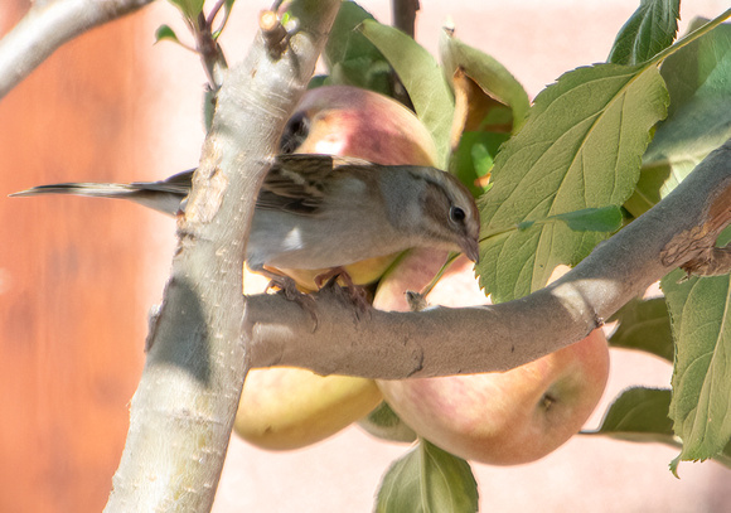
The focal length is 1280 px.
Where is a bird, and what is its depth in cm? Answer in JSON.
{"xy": [324, 211], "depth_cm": 38.5}
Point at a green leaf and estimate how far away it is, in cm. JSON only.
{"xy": [565, 170], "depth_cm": 32.5}
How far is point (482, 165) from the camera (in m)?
0.36
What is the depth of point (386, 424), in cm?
38.6
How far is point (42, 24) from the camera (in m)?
0.23
